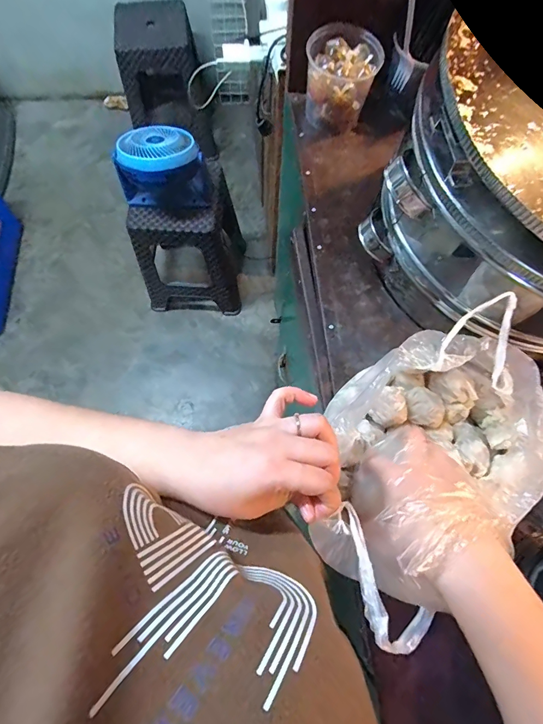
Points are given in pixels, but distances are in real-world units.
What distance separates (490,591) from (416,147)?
418mm

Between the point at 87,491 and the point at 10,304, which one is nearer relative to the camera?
the point at 87,491

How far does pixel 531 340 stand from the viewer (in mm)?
480

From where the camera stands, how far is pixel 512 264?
1.260ft

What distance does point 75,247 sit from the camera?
169.6cm

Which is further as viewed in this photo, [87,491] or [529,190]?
[529,190]

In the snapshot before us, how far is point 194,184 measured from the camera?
1.100 metres

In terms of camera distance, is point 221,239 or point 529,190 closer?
point 529,190

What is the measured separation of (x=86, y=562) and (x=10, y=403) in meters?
0.218

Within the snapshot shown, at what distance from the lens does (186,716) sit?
0.152m

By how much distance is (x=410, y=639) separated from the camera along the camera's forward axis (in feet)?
0.852

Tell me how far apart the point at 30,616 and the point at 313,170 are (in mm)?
660

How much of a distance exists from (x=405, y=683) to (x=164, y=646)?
38.3 centimetres

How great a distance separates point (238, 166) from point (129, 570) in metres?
1.964

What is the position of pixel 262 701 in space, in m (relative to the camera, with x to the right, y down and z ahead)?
(-0.004, 0.144, 0.161)

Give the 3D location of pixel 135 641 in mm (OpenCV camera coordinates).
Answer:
(-60, 124, 168)

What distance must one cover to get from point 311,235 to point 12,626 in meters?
0.562

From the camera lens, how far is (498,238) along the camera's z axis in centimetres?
37.7

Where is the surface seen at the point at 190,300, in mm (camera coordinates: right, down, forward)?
(-329, -249, 1538)

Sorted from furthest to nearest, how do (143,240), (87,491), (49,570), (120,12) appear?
(120,12) → (143,240) → (87,491) → (49,570)

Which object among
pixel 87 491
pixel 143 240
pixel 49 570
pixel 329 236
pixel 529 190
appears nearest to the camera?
pixel 49 570

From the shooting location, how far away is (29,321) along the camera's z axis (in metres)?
1.573

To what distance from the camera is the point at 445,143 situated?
37.9 centimetres
